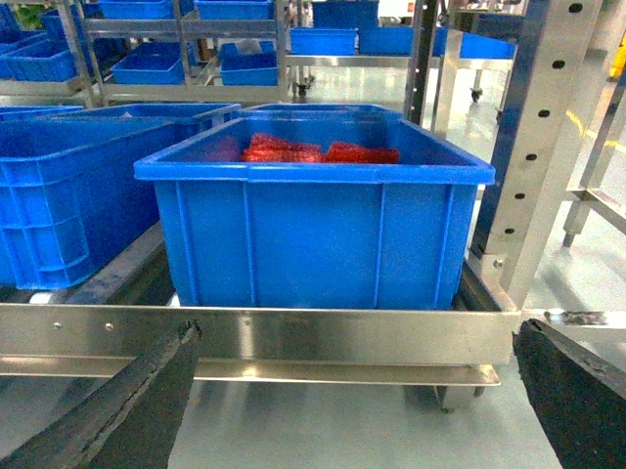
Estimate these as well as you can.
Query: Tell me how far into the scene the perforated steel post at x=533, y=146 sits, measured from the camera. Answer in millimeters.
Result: Maybe 446 millimeters.
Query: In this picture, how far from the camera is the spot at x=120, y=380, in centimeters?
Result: Around 7.5 centimeters.
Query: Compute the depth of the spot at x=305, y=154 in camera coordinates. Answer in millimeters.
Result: The depth is 742 millimeters.
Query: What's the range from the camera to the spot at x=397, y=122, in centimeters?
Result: Approximately 81.3 centimeters.
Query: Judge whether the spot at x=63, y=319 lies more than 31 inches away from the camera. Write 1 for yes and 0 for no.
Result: 0
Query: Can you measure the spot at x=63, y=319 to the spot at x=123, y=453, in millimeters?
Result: The distance is about 435 millimeters.
